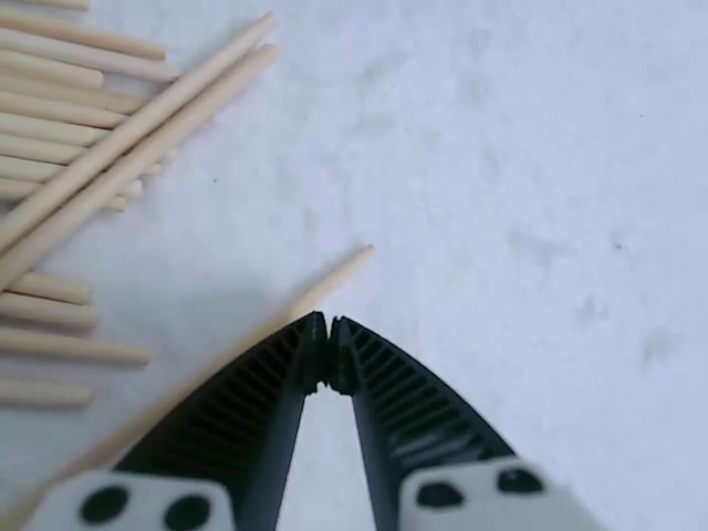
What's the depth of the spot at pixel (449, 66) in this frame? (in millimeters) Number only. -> 167
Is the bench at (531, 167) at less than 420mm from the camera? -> Yes.
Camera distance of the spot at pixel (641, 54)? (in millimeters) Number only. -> 191
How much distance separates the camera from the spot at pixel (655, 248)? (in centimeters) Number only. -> 18.1
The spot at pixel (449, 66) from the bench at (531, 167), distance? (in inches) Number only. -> 1.7
